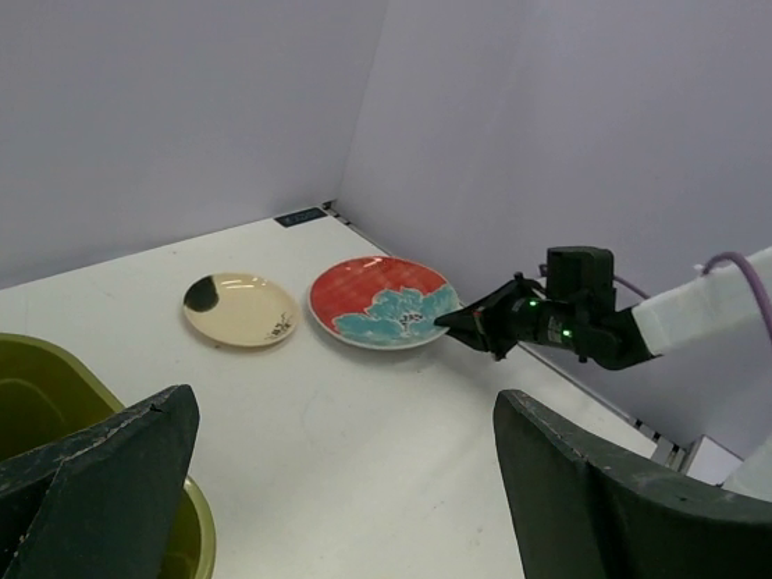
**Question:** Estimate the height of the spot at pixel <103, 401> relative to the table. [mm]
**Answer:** 165 mm.

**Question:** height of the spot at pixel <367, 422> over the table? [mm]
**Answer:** 0 mm.

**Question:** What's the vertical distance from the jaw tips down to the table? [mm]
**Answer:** 376 mm.

